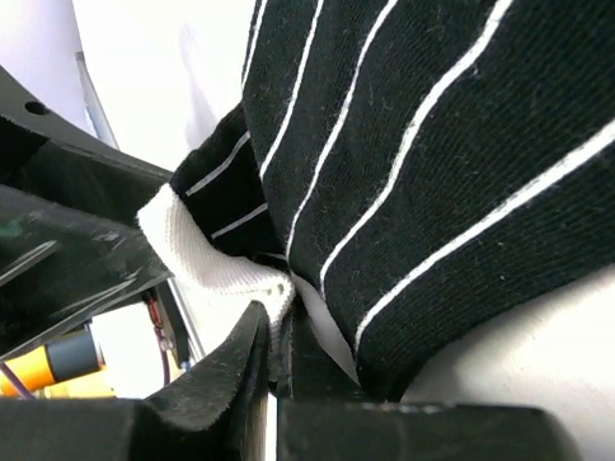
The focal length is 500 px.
Note to self: check how much farther the spot at (104, 269) is from the camera than the spot at (527, 231). [cm]
8.2 centimeters
how far away is the spot at (442, 130) from the spot at (527, 231)
[cm]
1.9 centimeters
Determine whether the spot at (399, 144) or the spot at (87, 206) is closer to the camera.
The spot at (399, 144)
What depth would a depth sensor at the camera report for the spot at (442, 130) in cm?
7.5 centimeters
What's the depth to the spot at (317, 65) in cm?
10.0 centimeters
From the spot at (104, 269), how far is the spot at (399, 144) in cm?
10.4 centimeters
Work out how far the spot at (431, 346) is from the camera's viewpoint. [cm]
9.1 centimeters
